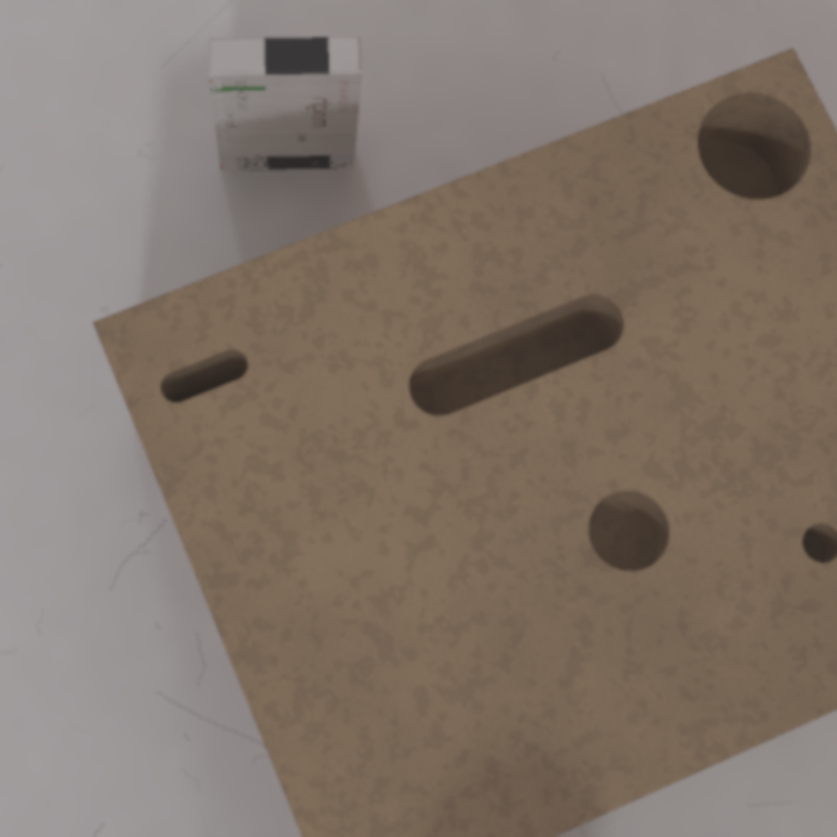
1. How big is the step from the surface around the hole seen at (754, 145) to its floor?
Roughly 2.5 cm
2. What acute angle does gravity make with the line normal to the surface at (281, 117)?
Roughly 90 degrees
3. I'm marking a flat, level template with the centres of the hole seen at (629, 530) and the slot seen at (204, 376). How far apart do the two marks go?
Roughly 8.9 cm
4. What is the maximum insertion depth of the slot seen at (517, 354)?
Roughly 2.0 cm
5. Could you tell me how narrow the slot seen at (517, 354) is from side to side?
Roughly 1.2 cm
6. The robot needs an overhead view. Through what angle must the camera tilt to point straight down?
Roughly 14 degrees
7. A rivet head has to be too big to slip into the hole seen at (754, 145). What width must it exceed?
Roughly 2.4 cm
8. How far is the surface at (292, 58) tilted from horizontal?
Roughly 0 degrees
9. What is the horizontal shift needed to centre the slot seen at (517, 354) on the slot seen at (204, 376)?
Roughly 6.2 cm
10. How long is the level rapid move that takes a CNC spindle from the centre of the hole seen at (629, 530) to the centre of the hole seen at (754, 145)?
Roughly 8.6 cm
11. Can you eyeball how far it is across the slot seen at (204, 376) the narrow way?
Roughly 0.6 cm
